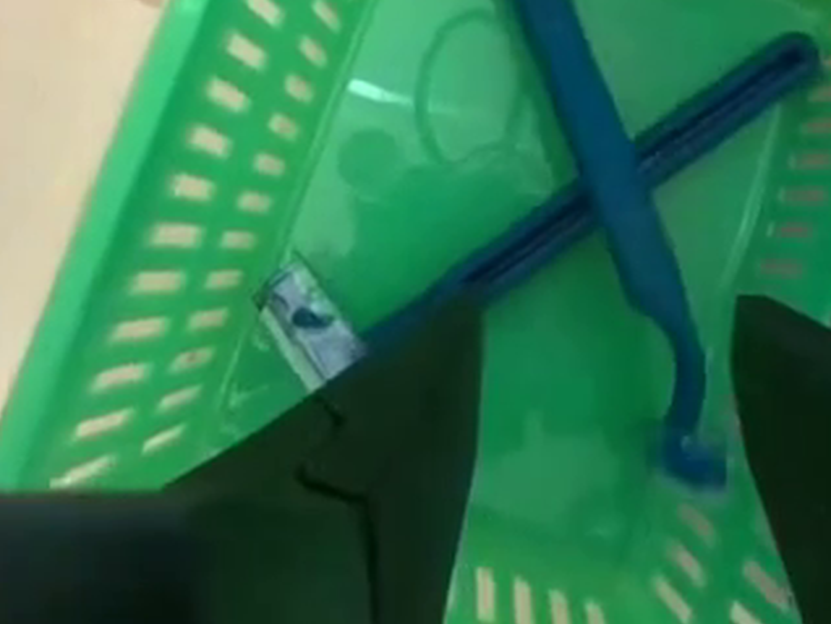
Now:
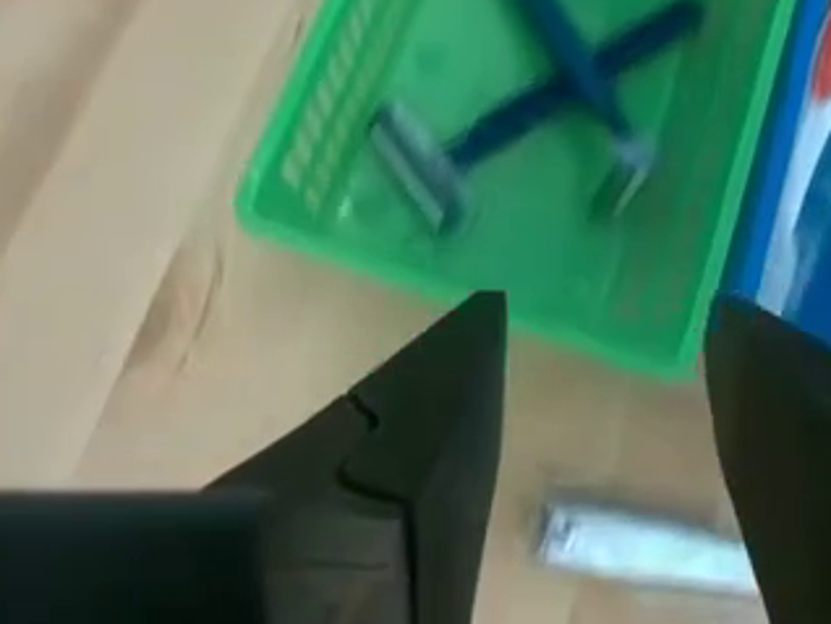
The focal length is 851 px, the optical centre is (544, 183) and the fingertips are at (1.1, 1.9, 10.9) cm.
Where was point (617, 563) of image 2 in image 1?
out of view
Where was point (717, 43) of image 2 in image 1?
out of view
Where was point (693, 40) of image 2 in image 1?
[801, 110]
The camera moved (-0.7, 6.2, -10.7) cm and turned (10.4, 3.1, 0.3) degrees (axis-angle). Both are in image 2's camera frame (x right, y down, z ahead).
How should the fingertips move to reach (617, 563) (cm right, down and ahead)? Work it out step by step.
In image 1: out of view, so can't triangulate
Depth by eye: about 23.3 cm
Right of the camera = (x - centre x) * depth / focal length = (617 - 544) * 23.3 / 851 = 2.0 cm
Down from the camera = (y - centre y) * depth / focal length = (563 - 183) * 23.3 / 851 = 10.4 cm
From the fingertips = (right, down, depth) - fingertips = (2.0, 10.4, 23.3) - (1.1, 1.9, 10.9) = (0.9, 8.5, 12.4) cm
Between the fingers? no
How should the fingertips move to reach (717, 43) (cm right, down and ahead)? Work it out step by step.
In image 1: out of view, so can't triangulate
Depth by eye: about 25.8 cm
Right of the camera = (x - centre x) * depth / focal length = (717 - 544) * 25.8 / 851 = 5.2 cm
Down from the camera = (y - centre y) * depth / focal length = (43 - 183) * 25.8 / 851 = -4.2 cm
From the fingertips = (right, down, depth) - fingertips = (5.2, -4.2, 25.8) - (1.1, 1.9, 10.9) = (4.1, -6.1, 14.9) cm
Between the fingers? no
